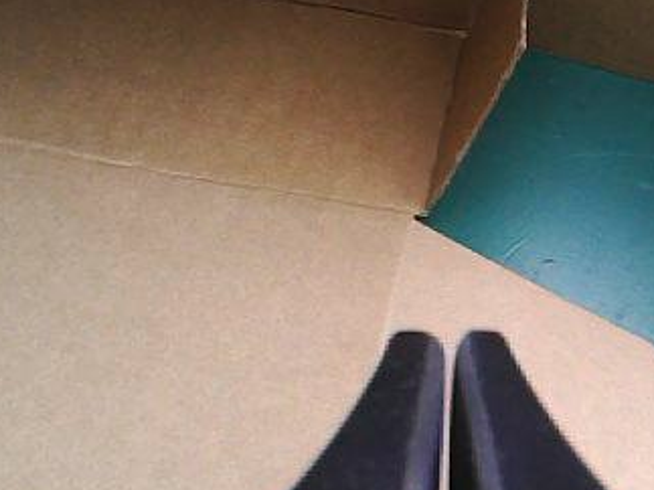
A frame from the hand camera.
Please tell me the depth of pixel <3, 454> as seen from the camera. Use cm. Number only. 32.2
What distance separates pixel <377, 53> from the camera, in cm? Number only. 39.4
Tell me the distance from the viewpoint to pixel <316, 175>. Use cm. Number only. 36.8
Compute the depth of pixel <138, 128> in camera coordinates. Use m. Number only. 0.382
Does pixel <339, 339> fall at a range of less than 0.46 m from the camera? Yes
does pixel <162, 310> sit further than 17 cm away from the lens Yes
